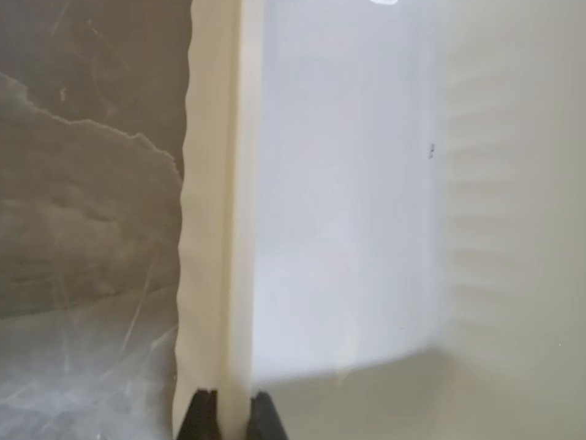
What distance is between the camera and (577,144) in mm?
184

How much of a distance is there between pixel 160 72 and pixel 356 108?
91 mm

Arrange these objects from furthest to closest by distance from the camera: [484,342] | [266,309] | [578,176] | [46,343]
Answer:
[484,342] → [578,176] → [266,309] → [46,343]

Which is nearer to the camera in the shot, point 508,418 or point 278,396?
point 278,396

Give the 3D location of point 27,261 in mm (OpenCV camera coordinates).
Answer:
(-80, 12, 112)

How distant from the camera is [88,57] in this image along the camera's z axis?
4.74 inches

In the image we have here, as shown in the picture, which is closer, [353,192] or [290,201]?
[290,201]

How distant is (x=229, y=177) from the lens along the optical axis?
0.085 metres

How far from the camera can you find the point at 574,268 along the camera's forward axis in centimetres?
18.5

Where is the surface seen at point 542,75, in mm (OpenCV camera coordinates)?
(103, -58, 190)

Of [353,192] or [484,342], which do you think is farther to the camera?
[484,342]

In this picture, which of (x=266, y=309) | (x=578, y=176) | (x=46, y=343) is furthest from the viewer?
(x=578, y=176)

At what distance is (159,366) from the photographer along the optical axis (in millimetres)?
140

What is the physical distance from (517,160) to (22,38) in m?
0.200

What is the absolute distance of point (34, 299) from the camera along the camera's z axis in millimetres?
114

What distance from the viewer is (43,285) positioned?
11.5 centimetres

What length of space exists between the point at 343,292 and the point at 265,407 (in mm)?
98

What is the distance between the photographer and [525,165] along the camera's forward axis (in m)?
0.196

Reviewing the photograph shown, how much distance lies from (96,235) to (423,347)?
16.2 centimetres

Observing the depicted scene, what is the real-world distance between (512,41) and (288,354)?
0.161 m

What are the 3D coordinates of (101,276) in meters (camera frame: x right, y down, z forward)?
(-0.062, 0.017, 0.126)

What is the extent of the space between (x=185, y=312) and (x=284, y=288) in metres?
0.044

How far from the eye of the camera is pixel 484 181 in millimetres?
207
